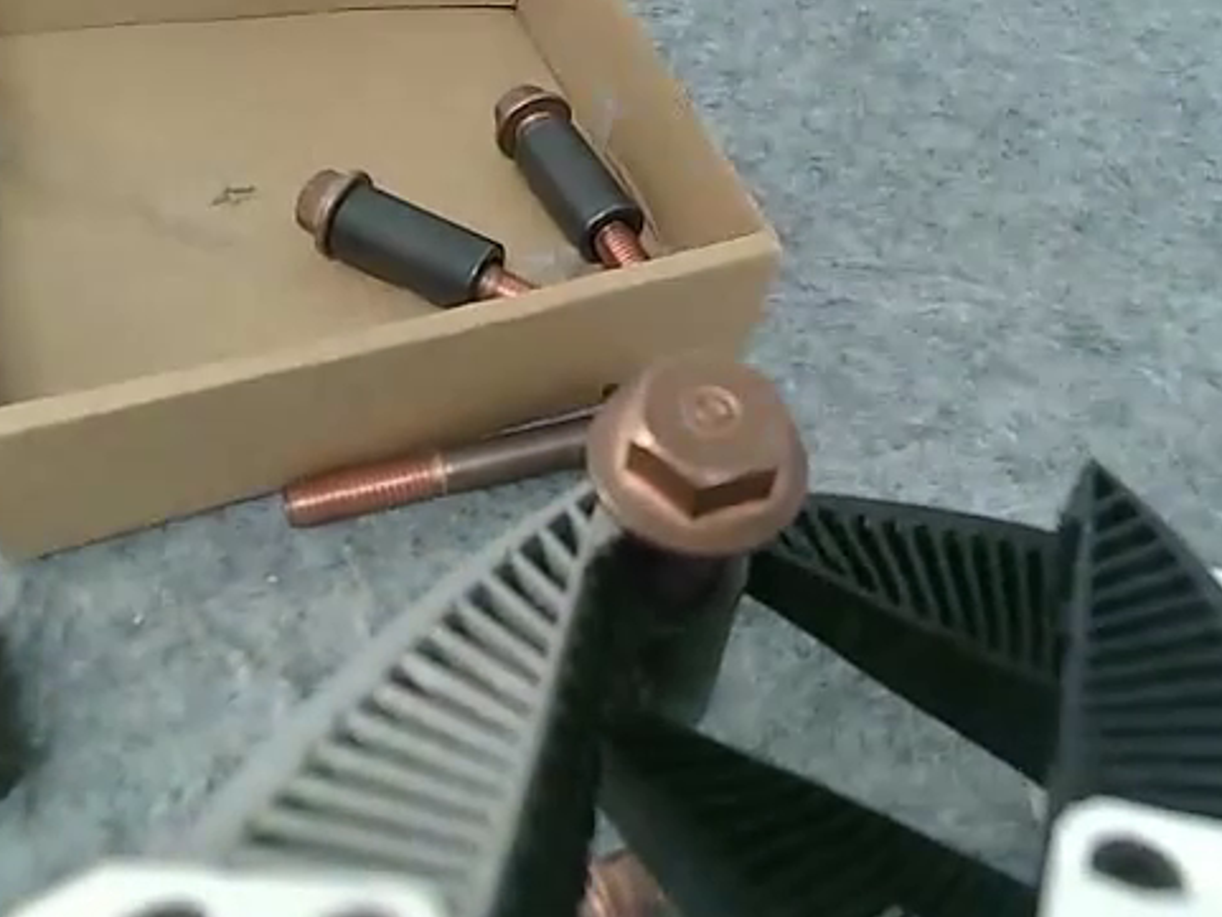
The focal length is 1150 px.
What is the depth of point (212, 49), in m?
0.343
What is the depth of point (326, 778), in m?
0.084
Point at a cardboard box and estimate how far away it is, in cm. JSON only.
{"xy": [191, 39], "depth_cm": 34.3}
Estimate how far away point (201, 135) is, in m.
0.325
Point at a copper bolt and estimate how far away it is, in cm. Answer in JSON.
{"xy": [699, 463], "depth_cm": 10.9}
